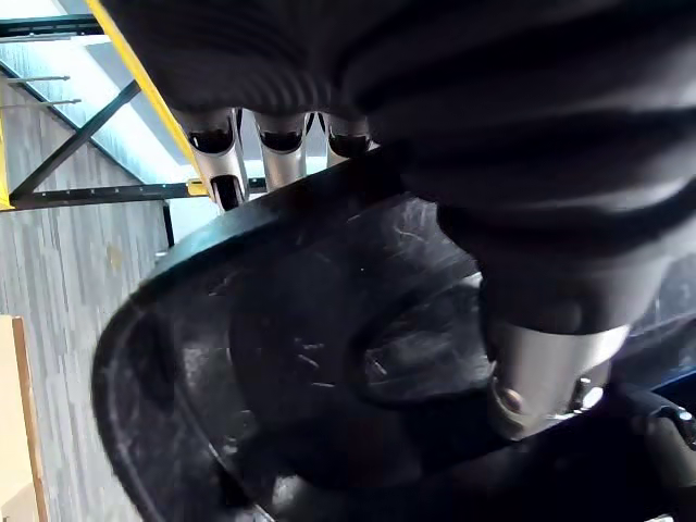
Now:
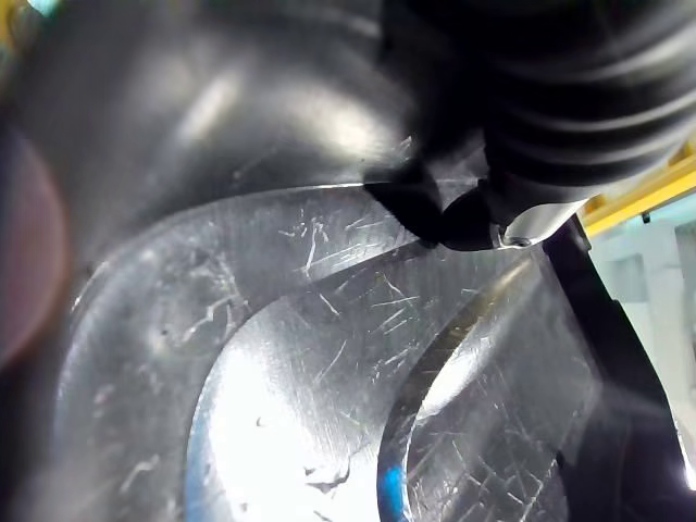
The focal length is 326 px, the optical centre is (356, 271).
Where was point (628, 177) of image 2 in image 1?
moved
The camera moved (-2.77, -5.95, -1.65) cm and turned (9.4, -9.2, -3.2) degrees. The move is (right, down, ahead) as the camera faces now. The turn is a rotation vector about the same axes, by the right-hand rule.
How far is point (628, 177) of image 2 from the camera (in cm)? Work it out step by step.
Same point in image 1: it moved, so can't triangulate
Depth by eye: about 6.7 cm
